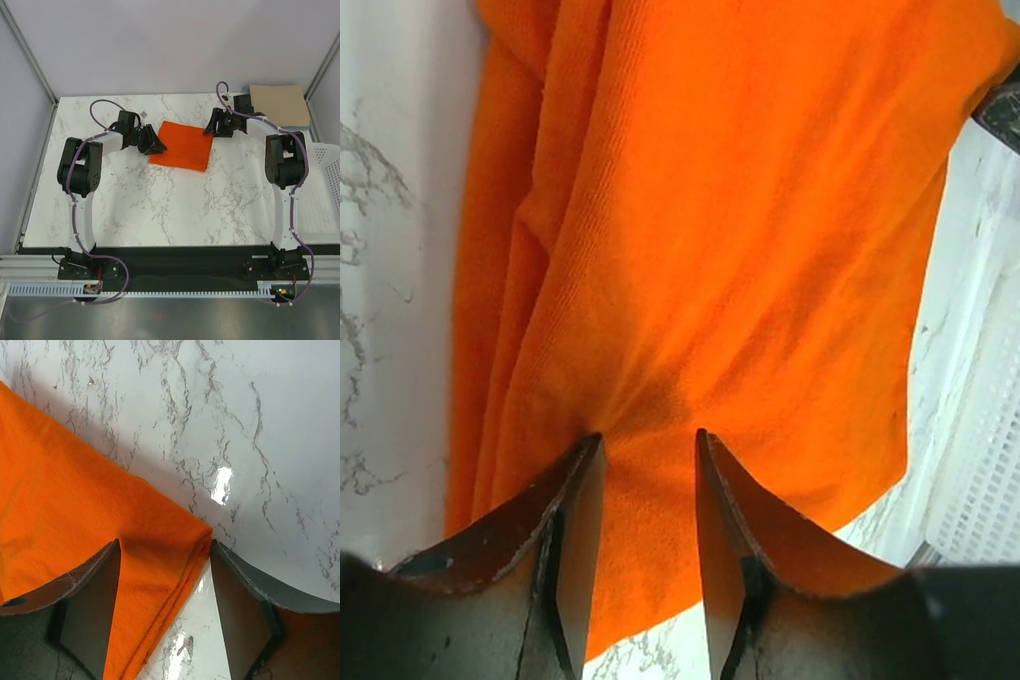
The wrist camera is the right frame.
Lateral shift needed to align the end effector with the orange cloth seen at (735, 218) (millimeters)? 23 millimeters to the right.
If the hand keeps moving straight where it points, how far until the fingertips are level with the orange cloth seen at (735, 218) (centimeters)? 4.8 centimeters.
